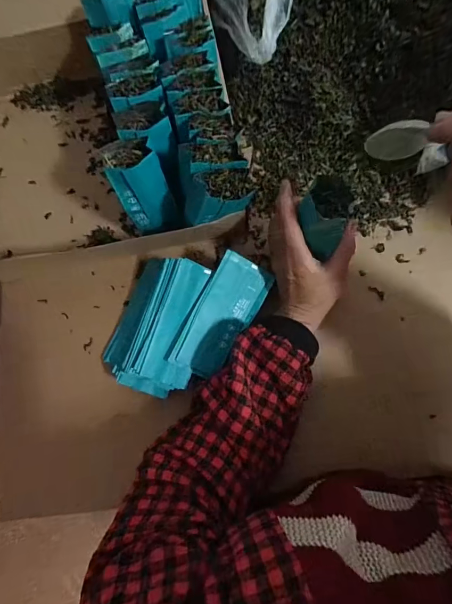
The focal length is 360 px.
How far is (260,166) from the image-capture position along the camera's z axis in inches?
18.78

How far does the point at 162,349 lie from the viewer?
1.306ft

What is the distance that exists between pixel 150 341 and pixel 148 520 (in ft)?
0.583

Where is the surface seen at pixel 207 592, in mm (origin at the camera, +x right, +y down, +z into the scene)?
(-12, 189, 226)

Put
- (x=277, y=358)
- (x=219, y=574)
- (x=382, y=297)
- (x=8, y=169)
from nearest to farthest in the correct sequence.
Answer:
1. (x=219, y=574)
2. (x=277, y=358)
3. (x=382, y=297)
4. (x=8, y=169)

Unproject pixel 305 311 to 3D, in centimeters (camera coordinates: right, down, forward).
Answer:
(8.5, 1.1, 38.6)

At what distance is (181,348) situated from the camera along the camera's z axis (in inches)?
15.67

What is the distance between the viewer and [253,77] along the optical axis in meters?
0.458

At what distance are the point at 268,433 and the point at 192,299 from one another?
165 mm

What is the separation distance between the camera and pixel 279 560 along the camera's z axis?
0.764 feet

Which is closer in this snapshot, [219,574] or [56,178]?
[219,574]

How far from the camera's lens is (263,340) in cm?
36.3

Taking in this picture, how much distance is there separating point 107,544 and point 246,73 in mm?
525

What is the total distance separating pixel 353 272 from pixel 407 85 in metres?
0.220

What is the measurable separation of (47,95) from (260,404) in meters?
0.495

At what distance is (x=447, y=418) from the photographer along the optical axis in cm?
41.6

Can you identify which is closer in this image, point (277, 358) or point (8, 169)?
point (277, 358)

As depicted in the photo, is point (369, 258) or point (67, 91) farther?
point (67, 91)

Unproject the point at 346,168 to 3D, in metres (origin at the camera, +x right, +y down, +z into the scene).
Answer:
(0.152, -0.167, 0.463)

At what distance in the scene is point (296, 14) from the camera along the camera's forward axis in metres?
0.434

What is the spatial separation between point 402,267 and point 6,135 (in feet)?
1.799

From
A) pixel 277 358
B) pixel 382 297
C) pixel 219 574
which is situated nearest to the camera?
pixel 219 574

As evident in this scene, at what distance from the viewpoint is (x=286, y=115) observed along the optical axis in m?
0.470
